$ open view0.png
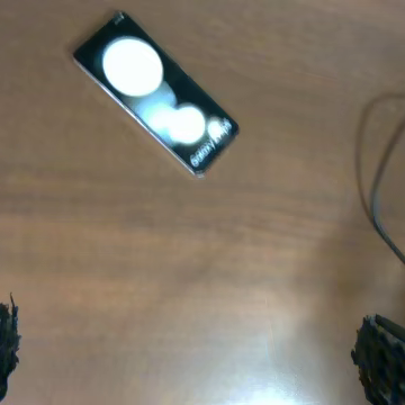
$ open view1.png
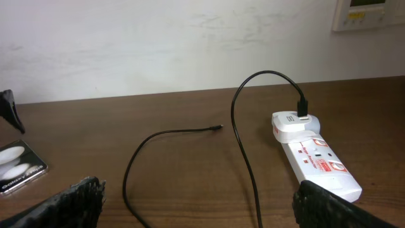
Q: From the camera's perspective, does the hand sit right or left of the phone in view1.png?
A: right
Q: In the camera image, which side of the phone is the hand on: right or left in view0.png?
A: right
